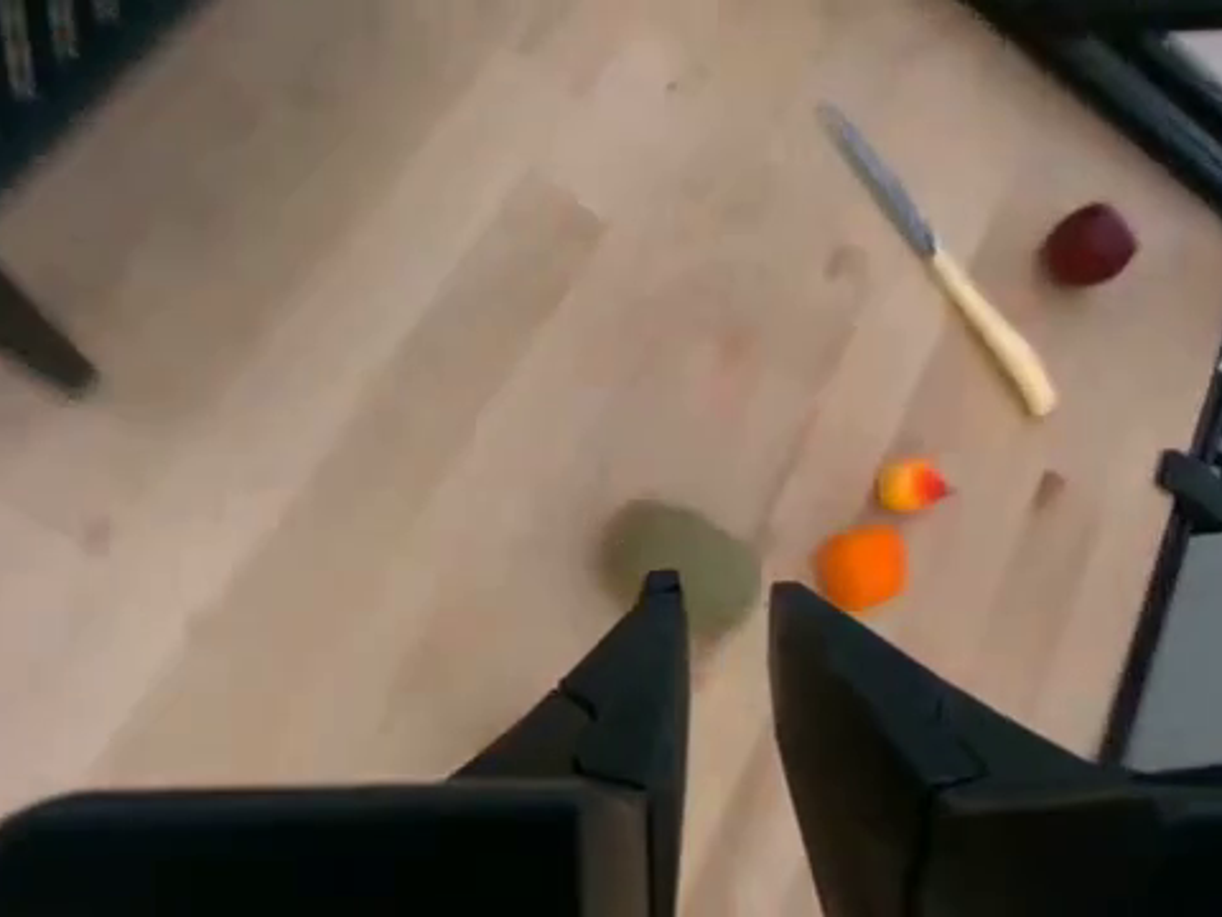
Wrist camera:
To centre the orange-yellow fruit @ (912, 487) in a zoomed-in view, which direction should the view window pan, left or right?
Right
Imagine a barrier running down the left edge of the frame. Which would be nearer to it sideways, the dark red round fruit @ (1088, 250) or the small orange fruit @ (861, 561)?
The small orange fruit
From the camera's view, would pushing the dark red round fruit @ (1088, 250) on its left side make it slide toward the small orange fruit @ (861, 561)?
No
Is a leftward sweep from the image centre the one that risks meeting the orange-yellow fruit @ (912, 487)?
No
